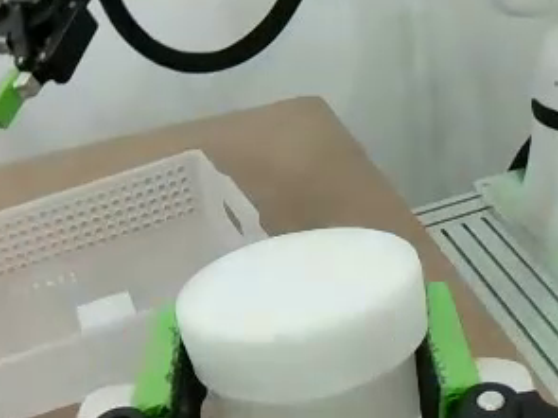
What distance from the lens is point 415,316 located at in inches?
5.15

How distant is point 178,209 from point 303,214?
124 millimetres

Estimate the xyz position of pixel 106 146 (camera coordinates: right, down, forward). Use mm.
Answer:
(-218, -77, 844)

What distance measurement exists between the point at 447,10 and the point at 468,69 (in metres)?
0.156

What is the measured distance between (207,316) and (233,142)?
695 mm

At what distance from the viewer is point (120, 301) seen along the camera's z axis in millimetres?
599

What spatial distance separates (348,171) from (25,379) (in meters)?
0.411

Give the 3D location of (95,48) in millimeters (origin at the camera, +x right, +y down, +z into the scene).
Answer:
(-378, -326, 1343)

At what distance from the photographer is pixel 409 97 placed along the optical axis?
1.547 meters

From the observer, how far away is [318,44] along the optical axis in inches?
56.50

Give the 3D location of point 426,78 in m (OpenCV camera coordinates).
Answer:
(0.339, -0.295, 1.525)

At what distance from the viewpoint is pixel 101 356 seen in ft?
1.601

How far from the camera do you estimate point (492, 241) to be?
2.687 ft

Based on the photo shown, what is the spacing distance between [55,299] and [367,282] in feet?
1.759

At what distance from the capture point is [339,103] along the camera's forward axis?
1.521 metres

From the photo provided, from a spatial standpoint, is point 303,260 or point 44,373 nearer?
point 303,260

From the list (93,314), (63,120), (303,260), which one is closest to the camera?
(303,260)

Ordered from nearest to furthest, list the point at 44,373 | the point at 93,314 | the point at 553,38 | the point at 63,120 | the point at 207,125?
the point at 44,373, the point at 93,314, the point at 553,38, the point at 207,125, the point at 63,120

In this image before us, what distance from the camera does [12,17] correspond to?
1.538 feet

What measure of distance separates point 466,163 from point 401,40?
14.94 inches

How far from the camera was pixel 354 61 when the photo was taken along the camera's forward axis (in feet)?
4.826

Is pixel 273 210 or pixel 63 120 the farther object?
pixel 63 120

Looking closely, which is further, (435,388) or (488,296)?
(488,296)
